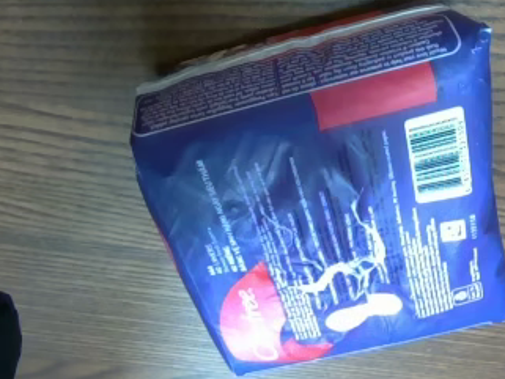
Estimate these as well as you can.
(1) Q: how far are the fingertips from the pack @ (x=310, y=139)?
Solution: 7.4 cm.
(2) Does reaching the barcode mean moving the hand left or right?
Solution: Right.
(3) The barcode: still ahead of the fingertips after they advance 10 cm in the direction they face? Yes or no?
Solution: No.
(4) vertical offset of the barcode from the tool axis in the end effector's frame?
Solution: 0.5 cm up.
